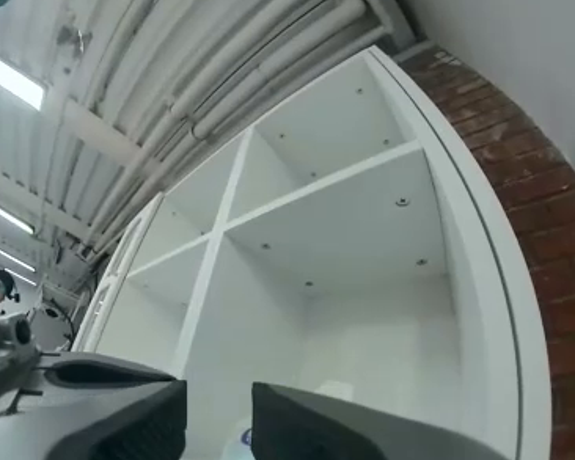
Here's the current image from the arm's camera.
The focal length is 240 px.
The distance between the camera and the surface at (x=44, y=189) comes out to 211 cm.
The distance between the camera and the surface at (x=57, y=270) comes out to 338 cm.
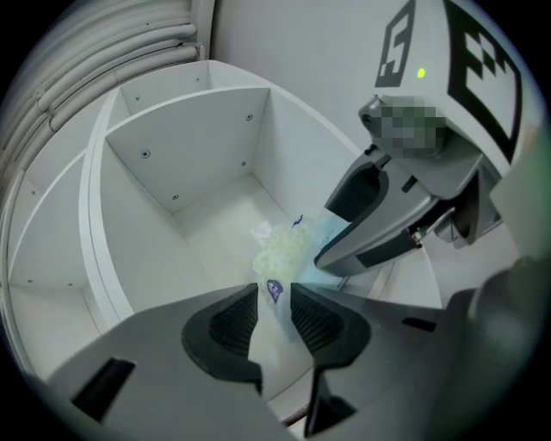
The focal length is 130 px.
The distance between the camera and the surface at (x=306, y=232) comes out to 14 cm.
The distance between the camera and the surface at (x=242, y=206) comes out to 35 cm.
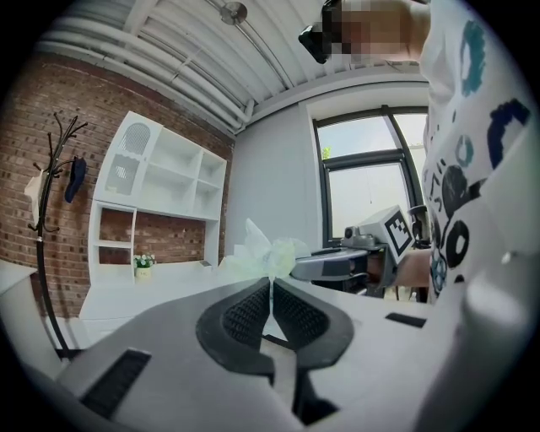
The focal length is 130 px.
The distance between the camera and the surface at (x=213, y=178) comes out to 135 cm.
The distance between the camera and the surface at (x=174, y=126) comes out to 104 cm.
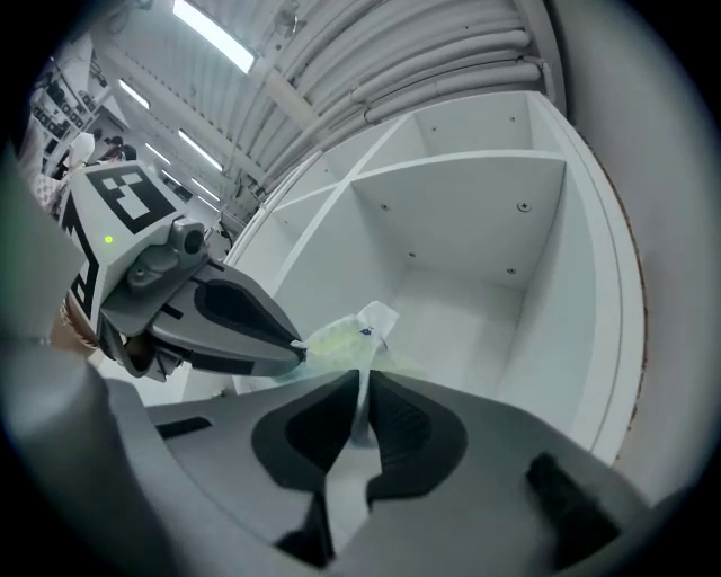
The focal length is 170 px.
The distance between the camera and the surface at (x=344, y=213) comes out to 24 cm.
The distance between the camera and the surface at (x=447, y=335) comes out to 29 cm.
